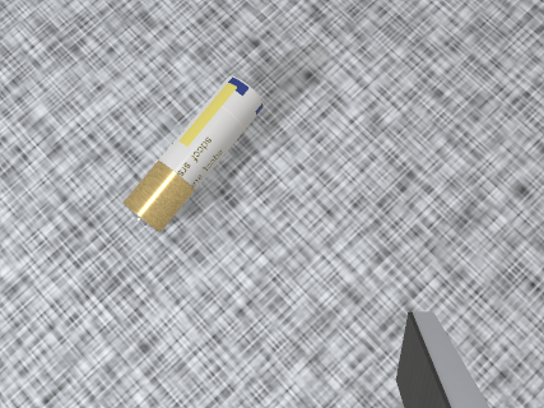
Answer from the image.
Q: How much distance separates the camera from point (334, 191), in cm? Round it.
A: 20 cm or so.
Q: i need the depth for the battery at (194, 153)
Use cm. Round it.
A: Roughly 19 cm from the viewpoint.
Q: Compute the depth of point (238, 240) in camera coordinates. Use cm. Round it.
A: Around 20 cm.
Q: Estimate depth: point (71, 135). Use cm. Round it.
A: Close to 21 cm.
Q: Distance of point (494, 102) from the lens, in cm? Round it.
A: Approximately 21 cm.
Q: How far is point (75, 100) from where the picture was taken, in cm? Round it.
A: Roughly 21 cm from the viewpoint.
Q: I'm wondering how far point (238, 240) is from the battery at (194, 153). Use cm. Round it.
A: roughly 4 cm
